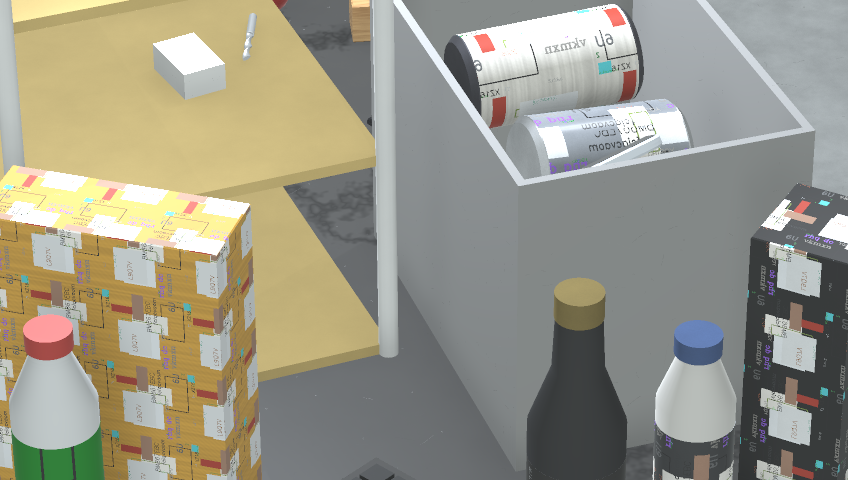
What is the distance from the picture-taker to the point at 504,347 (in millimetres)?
2215

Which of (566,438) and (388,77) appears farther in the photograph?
(388,77)

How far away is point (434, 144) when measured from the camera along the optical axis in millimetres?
2286

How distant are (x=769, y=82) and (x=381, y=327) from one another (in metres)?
0.321

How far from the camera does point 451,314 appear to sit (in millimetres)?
2322

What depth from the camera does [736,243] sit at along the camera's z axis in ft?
7.227

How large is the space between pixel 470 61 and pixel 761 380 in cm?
29.6

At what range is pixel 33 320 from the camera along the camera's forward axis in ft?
6.836

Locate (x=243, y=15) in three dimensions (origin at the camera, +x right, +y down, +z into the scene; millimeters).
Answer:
(-128, -159, 2428)

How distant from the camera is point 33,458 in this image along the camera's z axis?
2099mm

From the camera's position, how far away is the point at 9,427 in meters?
2.185

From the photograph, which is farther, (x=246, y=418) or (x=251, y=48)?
(x=251, y=48)

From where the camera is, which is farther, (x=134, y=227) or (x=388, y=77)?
(x=388, y=77)

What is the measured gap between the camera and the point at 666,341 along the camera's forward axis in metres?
2.226

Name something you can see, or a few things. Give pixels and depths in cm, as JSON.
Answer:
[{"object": "bottle", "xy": [577, 396], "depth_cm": 202.3}, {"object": "block", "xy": [189, 66], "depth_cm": 233.0}]

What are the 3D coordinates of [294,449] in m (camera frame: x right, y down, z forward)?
(-0.085, 0.138, 2.265)

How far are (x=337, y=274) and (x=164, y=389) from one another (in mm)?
319

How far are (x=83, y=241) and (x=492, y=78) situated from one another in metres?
0.329
